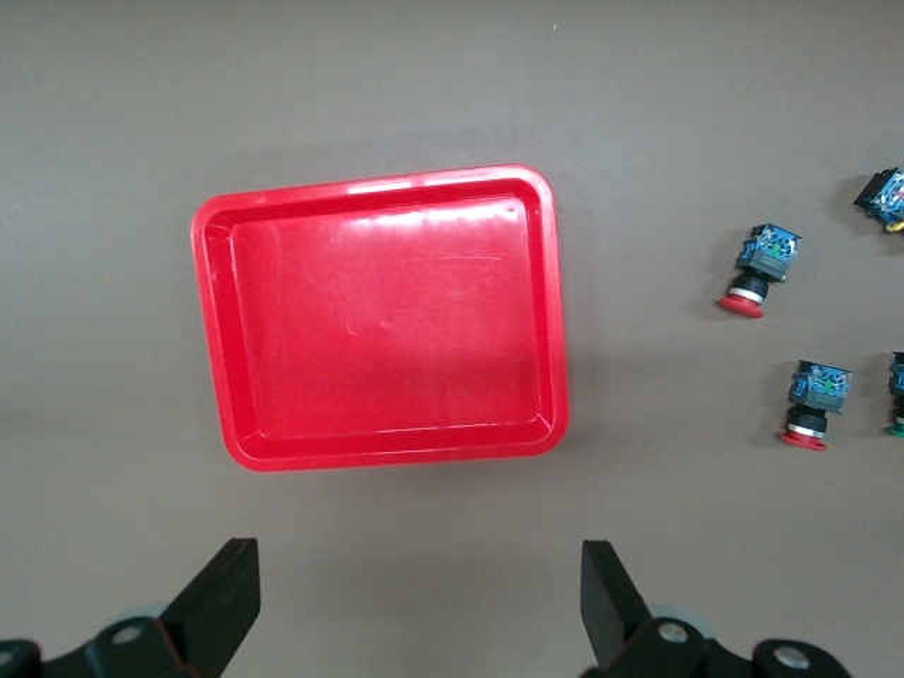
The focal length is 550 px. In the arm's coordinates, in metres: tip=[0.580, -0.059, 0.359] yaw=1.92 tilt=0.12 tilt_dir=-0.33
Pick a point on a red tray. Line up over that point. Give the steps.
Red tray: at (384, 311)
Spot straight below the gripper: (475, 339)
Gap right in the image ~ -0.086 m
Gap up in the image ~ 0.028 m
Image right, in the arm's axes = (cos(yaw), sin(yaw)) = (cos(1.92), sin(1.92)) = (-0.342, 0.940)
Image up, in the arm's axes = (-sin(yaw), cos(yaw)) = (-0.940, -0.342)
Move = gap right * image right + gap up * image up = -0.086 * (-0.342, 0.940) + 0.028 * (-0.940, -0.342) = (0.003, -0.090) m
Goal = tip + move = (0.580, -0.059) + (0.003, -0.090) = (0.583, -0.149) m
Length of the move = sqrt(0.003**2 + (-0.090)**2) = 0.090 m
Lined up to begin with (within 0.02 m)? 0.090 >= 0.02, so no
